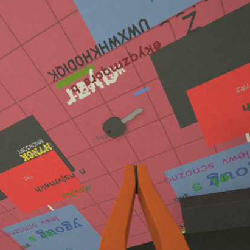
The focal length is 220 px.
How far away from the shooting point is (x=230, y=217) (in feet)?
0.97

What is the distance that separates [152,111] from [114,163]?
8.7cm

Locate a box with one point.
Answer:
(219, 210)

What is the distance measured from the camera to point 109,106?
242 mm

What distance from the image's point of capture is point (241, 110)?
244 mm

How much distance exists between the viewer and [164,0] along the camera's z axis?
19.4 cm

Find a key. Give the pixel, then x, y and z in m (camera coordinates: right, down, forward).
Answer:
(118, 124), at (-0.008, -0.001, 0.249)

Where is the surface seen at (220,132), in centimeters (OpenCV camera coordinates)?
(11.1, 0.9, 25.7)

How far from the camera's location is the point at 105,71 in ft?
0.73

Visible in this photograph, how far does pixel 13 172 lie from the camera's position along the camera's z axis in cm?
29.0

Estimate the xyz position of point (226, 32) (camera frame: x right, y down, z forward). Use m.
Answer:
(0.093, -0.086, 0.206)

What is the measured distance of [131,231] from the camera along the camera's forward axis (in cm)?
34.8

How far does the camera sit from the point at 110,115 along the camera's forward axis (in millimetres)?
248
